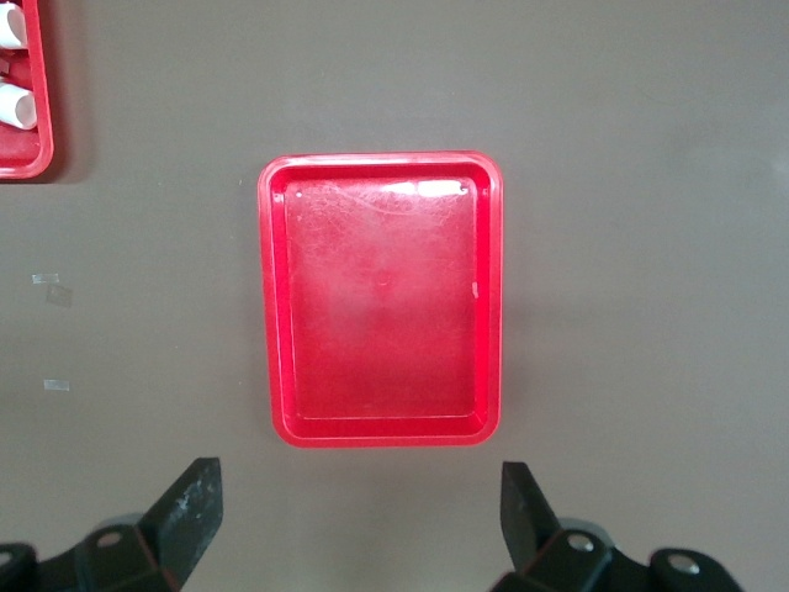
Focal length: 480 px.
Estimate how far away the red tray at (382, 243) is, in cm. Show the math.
Physical span ≈ 32.9 cm
Edges: (380, 154), (386, 444)
Span in the image = √((386 − 380)² + (444 − 154)²) = 290 px
Distance from the camera = focal length × physical span / span in the image = 480 × 32.9 / 290 = 54.5 cm
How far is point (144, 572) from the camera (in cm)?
9.4
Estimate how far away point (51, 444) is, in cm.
59.8
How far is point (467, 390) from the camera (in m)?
0.579
